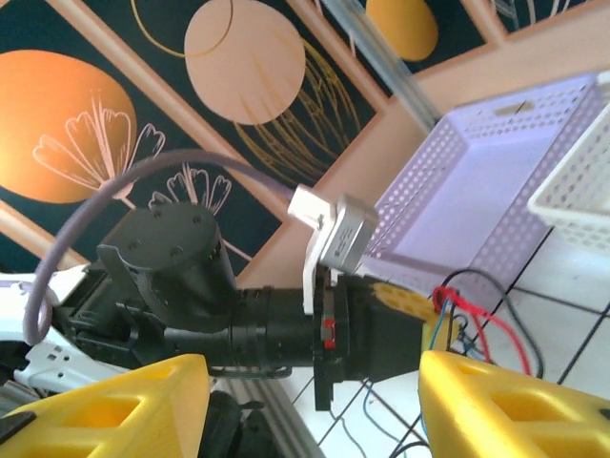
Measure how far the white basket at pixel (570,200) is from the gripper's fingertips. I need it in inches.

17.0 in

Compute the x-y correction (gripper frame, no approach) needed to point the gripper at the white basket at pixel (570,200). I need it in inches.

11.3 in right, 3.1 in down

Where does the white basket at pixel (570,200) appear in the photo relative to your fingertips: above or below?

above

